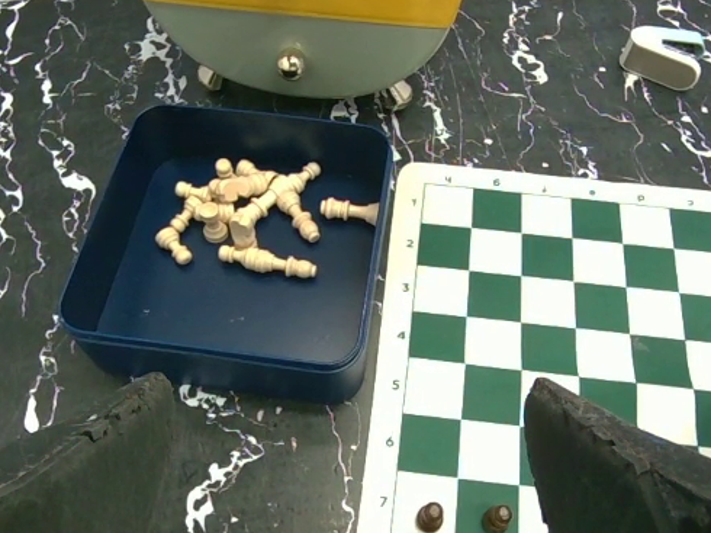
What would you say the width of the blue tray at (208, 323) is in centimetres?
19.1 centimeters
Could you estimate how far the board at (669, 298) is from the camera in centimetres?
43.4 centimeters
